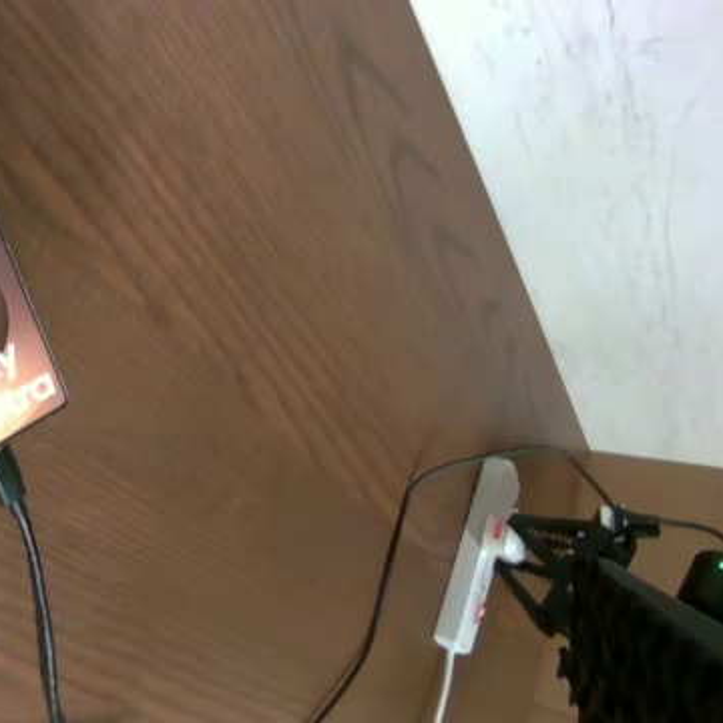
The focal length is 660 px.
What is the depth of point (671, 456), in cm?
104.0
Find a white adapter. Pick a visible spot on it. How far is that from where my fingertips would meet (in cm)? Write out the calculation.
Where the fingertips would meet: at (276, 593), depth: about 9.5 cm
White adapter: at (489, 541), depth: about 66.5 cm
Ahead = object depth - fingertip depth = 66.5 - 9.5 = 57.0 cm
Right of the fingertips: about 21.1 cm
Down from the fingertips: about 14.8 cm
Straight-line distance = sqrt(ahead^2 + right^2 + down^2) = sqrt(57.0^2 + 21.1^2 + 14.8^2) = 62.6 cm
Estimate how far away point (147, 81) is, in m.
0.32
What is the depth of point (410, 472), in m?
0.59
